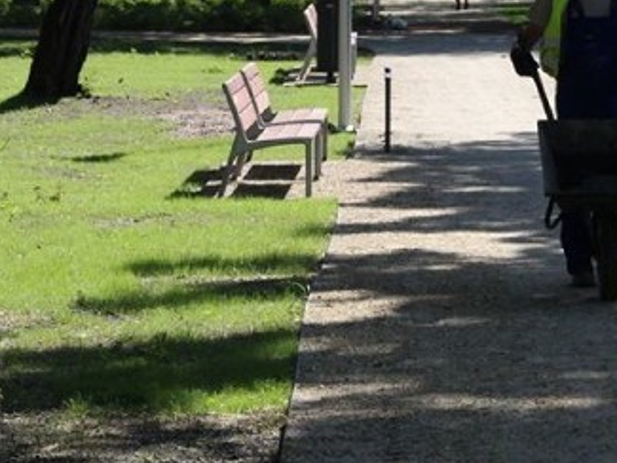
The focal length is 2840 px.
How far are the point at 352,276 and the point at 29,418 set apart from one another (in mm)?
4139

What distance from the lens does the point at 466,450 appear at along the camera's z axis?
355 inches

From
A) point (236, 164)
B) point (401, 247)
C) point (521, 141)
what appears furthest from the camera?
point (521, 141)

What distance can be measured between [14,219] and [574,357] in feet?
21.1

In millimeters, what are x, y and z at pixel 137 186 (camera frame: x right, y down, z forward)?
(-1153, -301, 19140)

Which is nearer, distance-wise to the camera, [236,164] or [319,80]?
[236,164]

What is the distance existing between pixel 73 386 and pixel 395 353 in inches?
54.9

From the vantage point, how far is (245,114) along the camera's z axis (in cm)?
1847

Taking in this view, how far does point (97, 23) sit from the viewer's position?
161 ft

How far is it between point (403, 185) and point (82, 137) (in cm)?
563

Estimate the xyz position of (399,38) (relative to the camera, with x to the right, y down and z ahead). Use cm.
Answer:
(147, -310, 4552)

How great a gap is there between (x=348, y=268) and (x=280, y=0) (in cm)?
3560

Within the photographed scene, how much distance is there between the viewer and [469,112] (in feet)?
89.3

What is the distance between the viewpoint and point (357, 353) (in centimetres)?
1117

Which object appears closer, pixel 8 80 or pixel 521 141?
pixel 521 141

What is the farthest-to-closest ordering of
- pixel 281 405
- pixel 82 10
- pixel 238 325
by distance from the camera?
pixel 82 10, pixel 238 325, pixel 281 405

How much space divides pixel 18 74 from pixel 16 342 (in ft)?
75.1

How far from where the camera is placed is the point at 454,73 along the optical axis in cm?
3502

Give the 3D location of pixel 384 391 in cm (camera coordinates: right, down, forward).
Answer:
(27, 58, 1024)

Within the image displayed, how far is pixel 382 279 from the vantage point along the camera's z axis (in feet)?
44.9

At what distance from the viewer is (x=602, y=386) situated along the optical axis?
33.7 feet

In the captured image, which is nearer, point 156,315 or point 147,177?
point 156,315

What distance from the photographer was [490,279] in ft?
45.0
